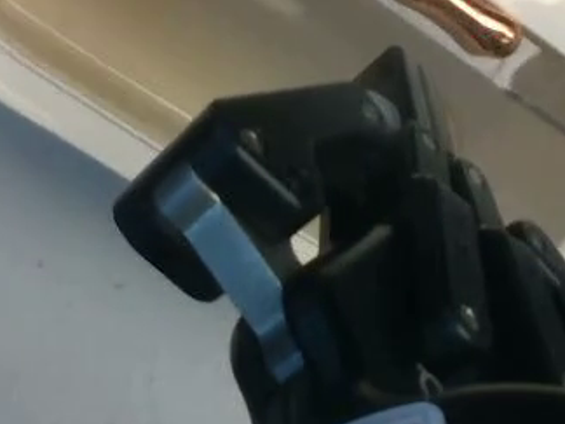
What's the distance to the handle located at column 457, row 4 from the camera position in centimeters? A rough figure will do.
33 cm
What's the distance to pixel column 288, row 46 from the camera position in centimeters? A rough figure will do.
57 cm
What's the distance to pixel column 9, row 297 from the camera position in centimeters? A rough figure will do.
59 cm
What's the distance to pixel column 168, row 82 from the camera position in centimeters? A rough figure will do.
57 cm
What's the distance to pixel column 54, row 348 from the camera position in centimeters? A rough figure will do.
60 cm
What's the distance to pixel column 215, row 304 from the camera position in centimeters? A rough figure will do.
62 cm
